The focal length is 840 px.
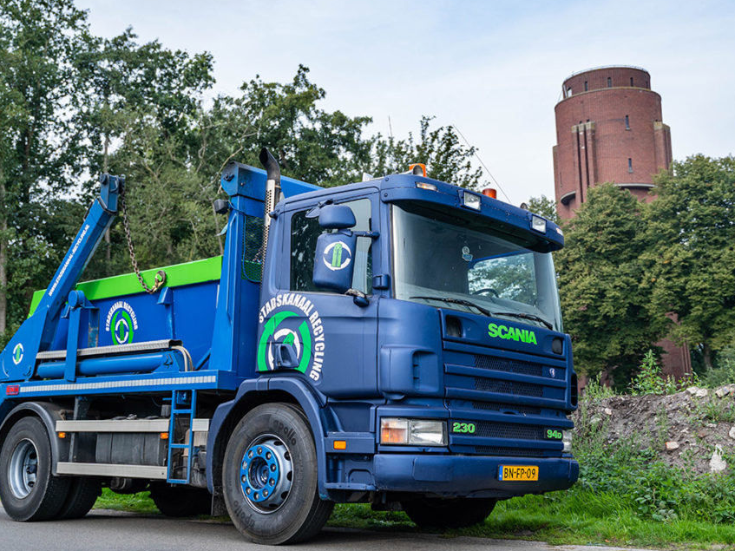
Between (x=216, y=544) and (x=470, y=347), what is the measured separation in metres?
2.74

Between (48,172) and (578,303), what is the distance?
25.7m

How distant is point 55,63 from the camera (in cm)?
3643

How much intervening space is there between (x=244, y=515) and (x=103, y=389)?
2.58 m

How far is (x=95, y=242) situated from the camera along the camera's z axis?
9864mm

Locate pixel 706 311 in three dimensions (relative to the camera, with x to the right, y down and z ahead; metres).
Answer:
(15.88, 1.67, 39.27)

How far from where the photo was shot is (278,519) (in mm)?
6634

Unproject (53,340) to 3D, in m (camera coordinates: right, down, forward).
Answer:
(-3.63, 0.75, 9.69)

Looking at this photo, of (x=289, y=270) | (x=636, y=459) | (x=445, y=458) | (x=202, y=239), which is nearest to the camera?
(x=445, y=458)

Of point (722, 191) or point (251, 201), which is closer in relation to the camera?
point (251, 201)

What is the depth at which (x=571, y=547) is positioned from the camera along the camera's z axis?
22.4ft

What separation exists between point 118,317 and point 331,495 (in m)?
3.97

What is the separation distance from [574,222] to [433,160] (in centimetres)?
2973

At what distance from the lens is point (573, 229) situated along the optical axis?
4525 cm

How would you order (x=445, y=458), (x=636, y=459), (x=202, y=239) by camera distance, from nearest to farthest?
(x=445, y=458) < (x=636, y=459) < (x=202, y=239)

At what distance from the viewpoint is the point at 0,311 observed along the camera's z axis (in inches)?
1256

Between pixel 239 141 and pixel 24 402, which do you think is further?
pixel 239 141

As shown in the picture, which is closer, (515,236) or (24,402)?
(515,236)

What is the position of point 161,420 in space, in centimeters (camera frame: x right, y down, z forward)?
(-194, 137, 792)

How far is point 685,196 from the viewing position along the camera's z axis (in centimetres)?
4258

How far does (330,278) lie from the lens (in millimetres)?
6414

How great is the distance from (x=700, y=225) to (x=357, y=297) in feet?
128

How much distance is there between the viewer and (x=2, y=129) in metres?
31.2
